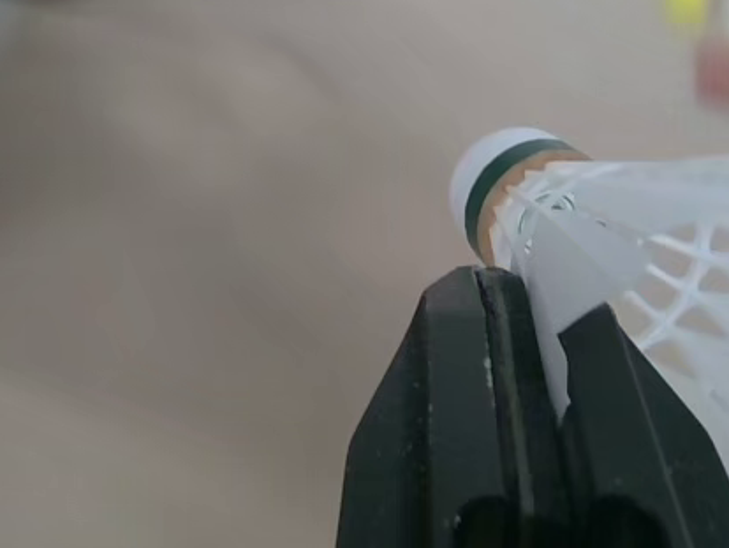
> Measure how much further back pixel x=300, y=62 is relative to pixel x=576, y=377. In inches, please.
8.1 inches.
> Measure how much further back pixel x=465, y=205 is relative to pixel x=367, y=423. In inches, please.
1.7 inches.
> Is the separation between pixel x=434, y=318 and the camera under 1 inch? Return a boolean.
False
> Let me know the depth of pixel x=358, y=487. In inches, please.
2.5 inches.
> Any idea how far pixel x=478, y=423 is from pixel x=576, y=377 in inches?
0.4 inches.
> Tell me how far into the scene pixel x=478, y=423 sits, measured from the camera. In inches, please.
2.4 inches.
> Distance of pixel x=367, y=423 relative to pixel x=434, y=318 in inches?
0.5 inches.
